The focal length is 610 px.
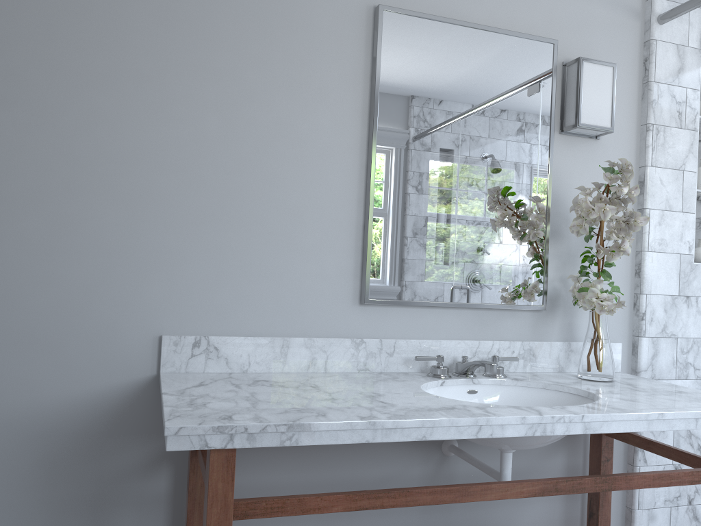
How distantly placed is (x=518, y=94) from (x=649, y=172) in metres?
0.62

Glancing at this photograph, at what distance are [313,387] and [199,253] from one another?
532 mm

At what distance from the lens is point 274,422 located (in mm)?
1248

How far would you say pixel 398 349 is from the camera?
2001mm

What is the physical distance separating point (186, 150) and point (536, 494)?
1.35m

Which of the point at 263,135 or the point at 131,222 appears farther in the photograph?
the point at 263,135

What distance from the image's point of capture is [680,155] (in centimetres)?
528

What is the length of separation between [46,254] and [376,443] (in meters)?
1.16

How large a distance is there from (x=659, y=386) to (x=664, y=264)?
337cm

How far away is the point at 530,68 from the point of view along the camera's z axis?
2.16 m

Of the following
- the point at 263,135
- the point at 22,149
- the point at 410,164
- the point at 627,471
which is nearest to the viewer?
the point at 22,149

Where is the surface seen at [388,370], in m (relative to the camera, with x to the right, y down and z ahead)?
(0.12, 0.35, 1.99)

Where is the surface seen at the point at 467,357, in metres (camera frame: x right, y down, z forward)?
(0.38, 0.31, 2.00)

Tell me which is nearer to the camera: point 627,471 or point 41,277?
point 41,277

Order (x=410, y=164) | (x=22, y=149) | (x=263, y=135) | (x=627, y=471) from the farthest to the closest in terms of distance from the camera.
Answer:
1. (x=627, y=471)
2. (x=410, y=164)
3. (x=263, y=135)
4. (x=22, y=149)

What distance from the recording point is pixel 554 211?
2217 mm

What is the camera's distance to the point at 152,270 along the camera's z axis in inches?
70.1

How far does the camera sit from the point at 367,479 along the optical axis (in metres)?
1.98

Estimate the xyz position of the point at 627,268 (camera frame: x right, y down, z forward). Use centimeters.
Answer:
(106, 2, 232)

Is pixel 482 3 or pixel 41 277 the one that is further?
pixel 482 3

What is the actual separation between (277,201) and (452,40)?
2.70ft

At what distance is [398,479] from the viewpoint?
6.62 ft

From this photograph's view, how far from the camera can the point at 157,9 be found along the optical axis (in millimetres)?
1789
